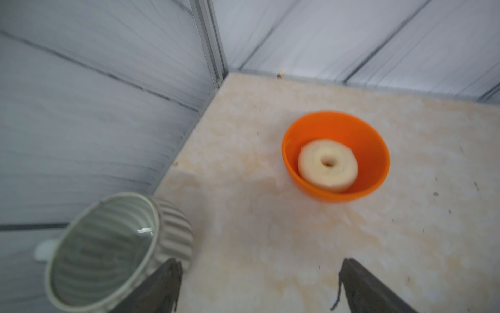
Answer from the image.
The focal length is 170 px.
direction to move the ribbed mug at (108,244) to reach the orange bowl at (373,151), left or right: right
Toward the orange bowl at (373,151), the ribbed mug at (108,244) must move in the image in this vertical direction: up.
